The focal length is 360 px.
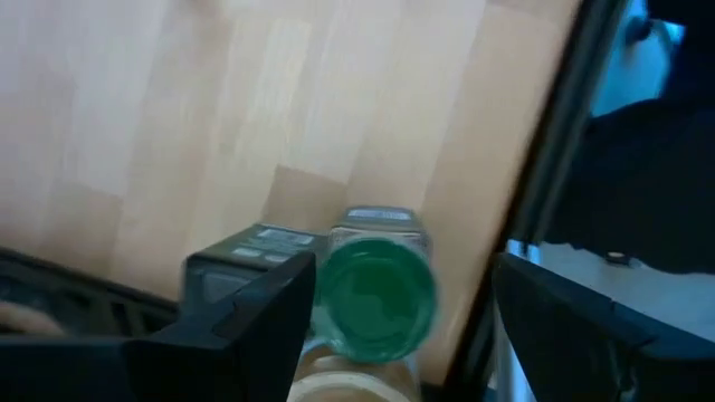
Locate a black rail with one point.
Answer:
[559, 145]

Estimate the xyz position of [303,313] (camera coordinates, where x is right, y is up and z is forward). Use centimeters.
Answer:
(-1.5, -2.8, 9.5)

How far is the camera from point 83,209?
23.7 cm

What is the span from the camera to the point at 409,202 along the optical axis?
0.227m

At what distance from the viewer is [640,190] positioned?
219mm

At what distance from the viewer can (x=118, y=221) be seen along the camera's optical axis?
237mm

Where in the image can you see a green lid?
[374, 296]

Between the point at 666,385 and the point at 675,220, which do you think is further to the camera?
the point at 675,220

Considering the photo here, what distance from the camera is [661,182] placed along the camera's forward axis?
0.218m

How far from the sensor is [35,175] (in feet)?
0.774

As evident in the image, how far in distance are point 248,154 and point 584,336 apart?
20.6 cm

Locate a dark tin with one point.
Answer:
[251,248]

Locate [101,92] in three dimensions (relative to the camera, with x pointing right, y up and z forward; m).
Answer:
(-0.165, 0.072, 0.227)

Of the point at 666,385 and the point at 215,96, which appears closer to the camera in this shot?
the point at 666,385

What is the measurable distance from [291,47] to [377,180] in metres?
0.096

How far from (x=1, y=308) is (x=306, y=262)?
28.2 cm

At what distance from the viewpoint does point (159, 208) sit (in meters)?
0.235

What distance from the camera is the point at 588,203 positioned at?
221 millimetres

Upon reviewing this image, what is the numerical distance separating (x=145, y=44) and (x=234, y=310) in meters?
0.223

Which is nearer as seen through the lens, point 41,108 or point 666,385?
point 666,385

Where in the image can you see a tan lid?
(348, 386)
